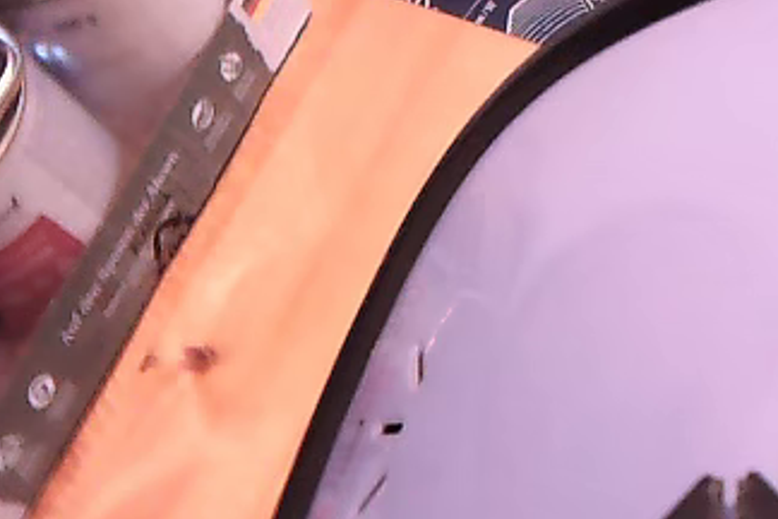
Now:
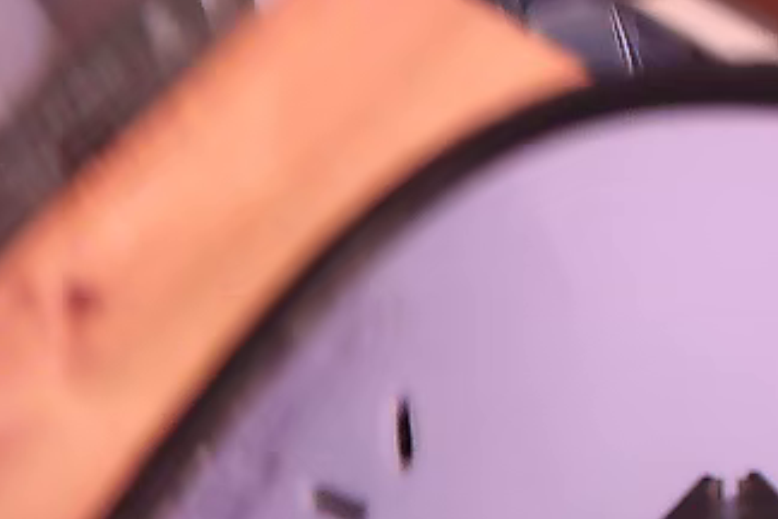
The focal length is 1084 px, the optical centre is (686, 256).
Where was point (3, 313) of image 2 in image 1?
[141, 384]
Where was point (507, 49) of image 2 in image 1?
[493, 46]
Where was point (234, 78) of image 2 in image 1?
[271, 141]
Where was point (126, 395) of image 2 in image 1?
[262, 423]
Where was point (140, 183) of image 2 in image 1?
[221, 249]
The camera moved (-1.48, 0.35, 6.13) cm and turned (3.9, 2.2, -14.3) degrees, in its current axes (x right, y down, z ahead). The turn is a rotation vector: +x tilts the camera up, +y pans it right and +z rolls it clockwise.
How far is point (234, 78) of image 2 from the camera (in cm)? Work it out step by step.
Match in image 1: (271, 141)
Lens distortion: small
With the camera's turn undone = (271, 141) rotated by (-3.9, -2.2, 14.3) degrees = (259, 109)
Shift in y = 109 − 78 = 31 px
Pixels from centre = 109 − 256 = -147 px
Depth = (focal length × move down − pixels from centre × move ahead) / shift = (1084 × 0.35 − (-147) × 6.13) / 31 = (379.4 − (-901.11)) / 31 = 1280.51 / 31 = 41.3 cm
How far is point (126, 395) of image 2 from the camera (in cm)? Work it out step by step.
Match in image 1: (262, 423)
Lens distortion: small
With the camera's turn undone = (262, 423) rotated by (-3.9, -2.2, 14.3) degrees = (171, 383)
Shift in x = 171 − 126 = 45 px
Pixels from centre = 171 − 686 = -515 px
Depth = (focal length × move right − pixels from centre × move ahead) / shift = (1084 × (-1.48) − (-515) × 6.13) / 45 = (-1604.32 − (-3156.95)) / 45 = 1552.63 / 45 = 34.5 cm
